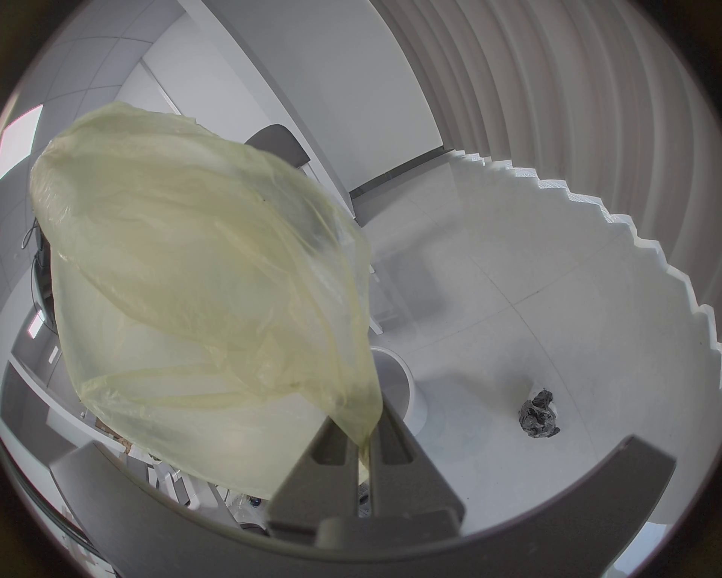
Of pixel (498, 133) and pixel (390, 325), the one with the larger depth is pixel (498, 133).
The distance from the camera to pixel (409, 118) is 57.7 inches.
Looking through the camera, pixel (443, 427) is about 17.2 inches away.
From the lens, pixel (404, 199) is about 55.5 inches away.
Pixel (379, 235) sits 48.5 inches from the camera.
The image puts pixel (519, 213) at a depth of 29.7 inches.
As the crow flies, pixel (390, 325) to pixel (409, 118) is 77.1 inches.
